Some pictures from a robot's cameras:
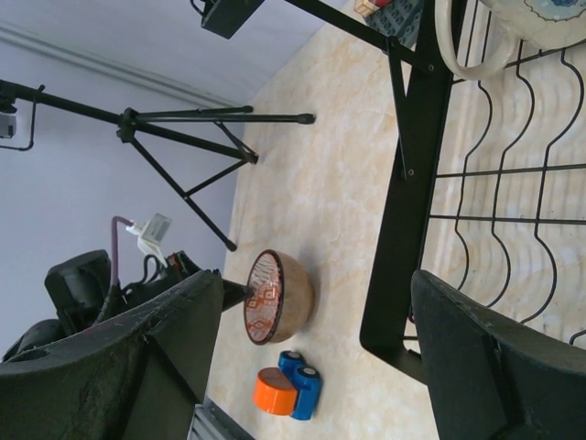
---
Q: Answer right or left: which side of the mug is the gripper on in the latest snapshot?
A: Left
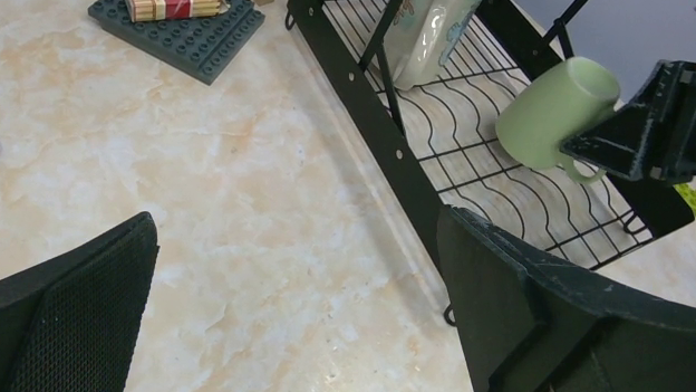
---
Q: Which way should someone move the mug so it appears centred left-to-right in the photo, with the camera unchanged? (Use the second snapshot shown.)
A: Left
